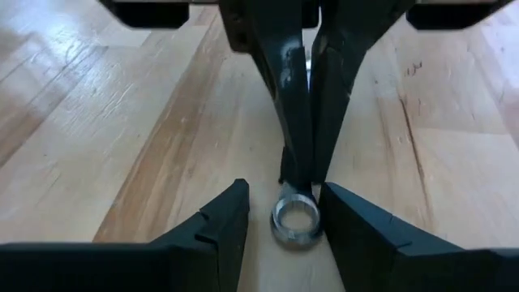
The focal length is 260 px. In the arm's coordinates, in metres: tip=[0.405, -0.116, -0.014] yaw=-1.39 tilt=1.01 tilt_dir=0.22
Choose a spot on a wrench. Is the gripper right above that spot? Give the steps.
Wrench: at (295, 222)
Where the gripper would land: (286, 194)
Error right in the picture ≈ 0.003 m
Error up in the picture ≈ -0.010 m
Picture right, in the arm's axes = (cos(yaw), sin(yaw)) = (cos(-1.39), sin(-1.39)) = (0.180, -0.984)
Picture up, in the arm's axes = (-sin(yaw), cos(yaw)) = (0.984, 0.180)
Move = error right × picture right + error up × picture up = 0.003 × (0.180, -0.984) + (-0.010) × (0.984, 0.180) = (-0.009, -0.005) m
Goal = tip + move = (0.405, -0.116) + (-0.009, -0.005) = (0.396, -0.121) m
Length of the move = √((-0.009)² + (-0.005)²) = 0.010 m
Lined up (within 0.02 m)? 0.010 < 0.02, so yes
